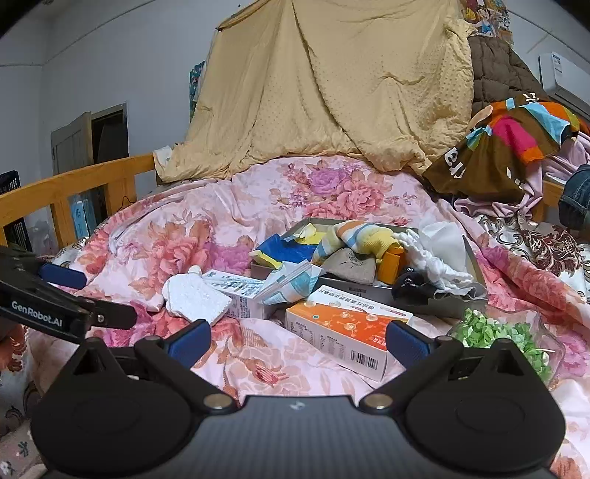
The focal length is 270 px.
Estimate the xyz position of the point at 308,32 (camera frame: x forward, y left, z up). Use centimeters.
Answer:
(94.6, -4.5, 102.8)

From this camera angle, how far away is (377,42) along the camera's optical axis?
3.036ft

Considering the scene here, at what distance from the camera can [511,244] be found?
424mm

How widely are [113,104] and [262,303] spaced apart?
1822 millimetres

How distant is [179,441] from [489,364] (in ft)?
0.275

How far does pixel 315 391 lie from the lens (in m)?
0.241

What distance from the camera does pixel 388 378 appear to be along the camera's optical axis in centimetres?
24.8

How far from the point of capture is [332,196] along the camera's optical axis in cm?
77.0

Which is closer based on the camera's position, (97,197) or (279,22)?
(279,22)

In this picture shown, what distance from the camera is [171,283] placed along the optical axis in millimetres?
329

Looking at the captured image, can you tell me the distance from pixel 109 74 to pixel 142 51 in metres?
0.306

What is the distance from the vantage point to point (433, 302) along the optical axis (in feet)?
0.983

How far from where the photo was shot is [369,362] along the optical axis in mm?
254

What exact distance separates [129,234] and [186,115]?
1.221m

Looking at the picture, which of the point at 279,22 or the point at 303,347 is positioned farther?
the point at 279,22

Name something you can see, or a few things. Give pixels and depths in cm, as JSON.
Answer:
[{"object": "white cloth", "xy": [435, 258], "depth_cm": 30.9}, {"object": "plastic packet", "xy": [291, 282], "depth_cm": 30.5}, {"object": "orange carton", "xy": [345, 330], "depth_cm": 27.4}, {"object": "striped sock", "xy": [354, 236], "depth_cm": 41.1}, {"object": "white carton", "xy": [240, 291], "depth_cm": 33.7}, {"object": "grey shallow box", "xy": [435, 300], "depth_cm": 29.8}]

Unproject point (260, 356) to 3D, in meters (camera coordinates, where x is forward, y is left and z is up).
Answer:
(0.257, 0.038, -0.099)

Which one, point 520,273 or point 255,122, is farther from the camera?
point 255,122
